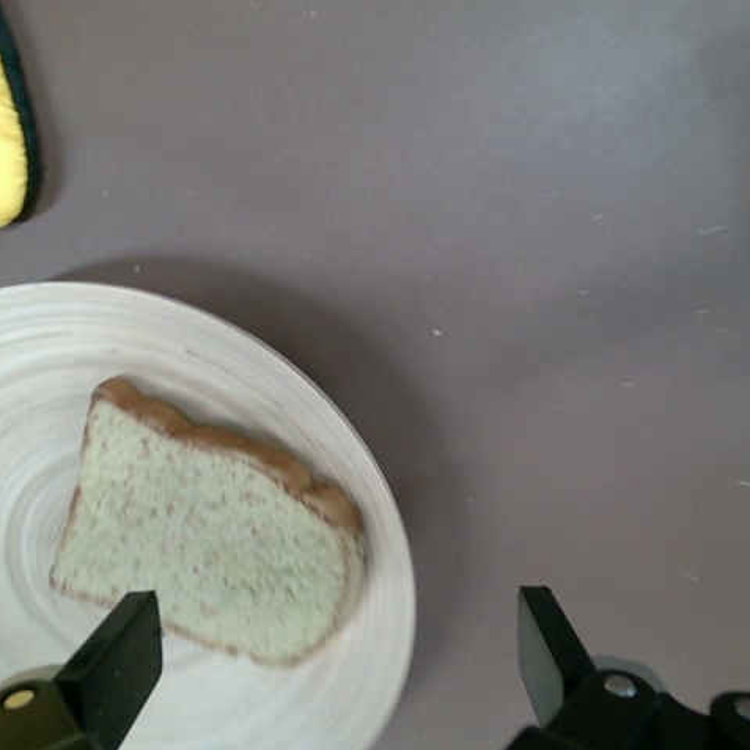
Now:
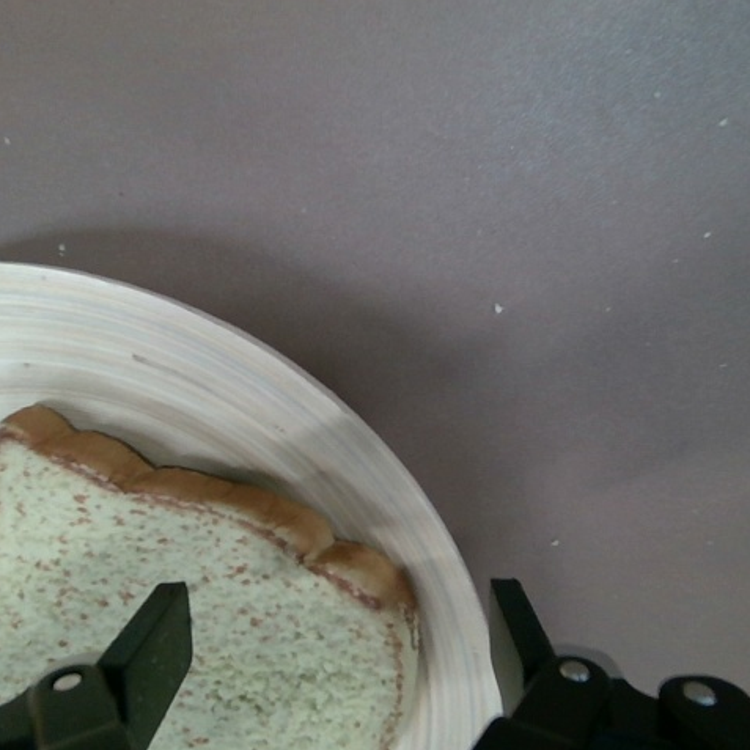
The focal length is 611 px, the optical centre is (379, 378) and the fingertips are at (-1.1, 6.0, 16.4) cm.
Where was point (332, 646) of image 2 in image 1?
[304, 551]
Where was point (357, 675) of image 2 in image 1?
[320, 571]
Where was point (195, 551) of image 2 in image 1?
[218, 481]
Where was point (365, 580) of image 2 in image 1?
[328, 508]
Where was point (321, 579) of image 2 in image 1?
[299, 505]
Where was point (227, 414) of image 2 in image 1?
[244, 392]
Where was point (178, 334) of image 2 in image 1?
[217, 338]
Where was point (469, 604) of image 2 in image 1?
[397, 530]
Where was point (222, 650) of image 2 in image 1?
[231, 550]
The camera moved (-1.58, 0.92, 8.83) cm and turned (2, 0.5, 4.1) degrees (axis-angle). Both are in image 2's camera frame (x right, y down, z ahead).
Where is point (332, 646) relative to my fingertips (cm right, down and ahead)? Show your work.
Same point in image 1: (304, 551)
Lens distortion: small
Without the rotation = (304, 551) rotated by (-2, -0.5, -4.1) degrees = (311, 580)
Parallax in y = 580 - 646 = -66 px
Pixels from centre = 580 - 378 = 202 px
Depth = (focal length * move down - pixels from centre * move ahead) / parallax = (611 * 0.92 - 202 * 8.83) / (-66) = (562.12 - 1783.66) / (-66) = -1221.54 / (-66) = 18.5 cm
Right of the camera = (x - centre x) * depth / focal length = (332 - 379) * 18.5 / 611 = -1.4 cm
Down from the camera = (y - centre y) * depth / focal length = (646 - 378) * 18.5 / 611 = 8.1 cm
Offset = (right, down, depth) - fingertips = (-1.4, 8.1, 18.5) - (-1.1, 6.0, 16.4) = (-0.3, 2.1, 2.1) cm
Between the fingers? no
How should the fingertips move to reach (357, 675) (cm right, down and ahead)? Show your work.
Same point in image 1: (320, 571)
Lens distortion: small
Without the rotation = (320, 571) rotated by (-2, -0.5, -4.1) degrees = (329, 599)
Parallax in y = 599 - 675 = -76 px
Pixels from centre = 599 - 378 = 221 px
Depth = (focal length * move down - pixels from centre * move ahead) / parallax = (611 * 0.92 - 221 * 8.83) / (-76) = (562.12 - 1951.43) / (-76) = -1389.31 / (-76) = 18.3 cm
Right of the camera = (x - centre x) * depth / focal length = (357 - 379) * 18.3 / 611 = -0.7 cm
Down from the camera = (y - centre y) * depth / focal length = (675 - 378) * 18.3 / 611 = 8.9 cm
Offset = (right, down, depth) - fingertips = (-0.7, 8.9, 18.3) - (-1.1, 6.0, 16.4) = (0.4, 2.9, 1.9) cm
Between the fingers? no
